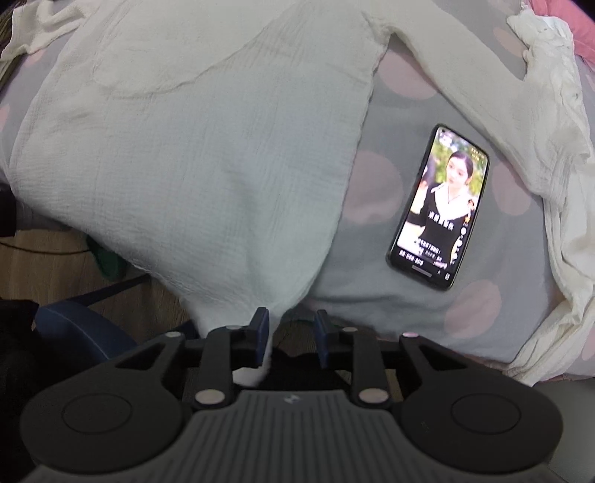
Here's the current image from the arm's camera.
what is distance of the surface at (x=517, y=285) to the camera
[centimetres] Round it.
25 centimeters
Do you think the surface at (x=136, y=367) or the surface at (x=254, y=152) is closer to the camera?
The surface at (x=136, y=367)
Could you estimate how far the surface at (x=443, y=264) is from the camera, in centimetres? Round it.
24 centimeters
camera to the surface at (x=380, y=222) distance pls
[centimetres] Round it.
25 centimeters
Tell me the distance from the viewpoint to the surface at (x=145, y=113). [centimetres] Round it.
24 centimeters
